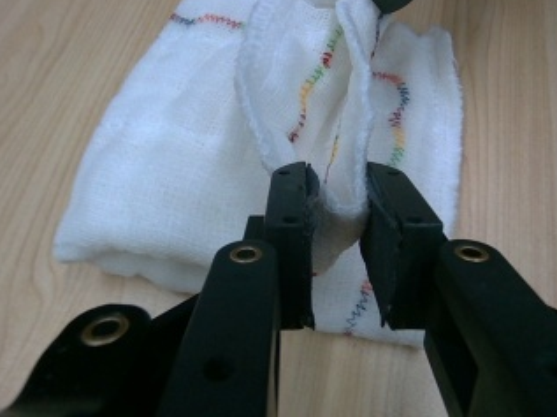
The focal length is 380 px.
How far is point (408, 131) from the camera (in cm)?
16.4
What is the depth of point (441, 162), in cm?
16.1
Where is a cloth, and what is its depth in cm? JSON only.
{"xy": [276, 80], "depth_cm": 11.0}
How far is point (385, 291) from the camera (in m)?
0.08
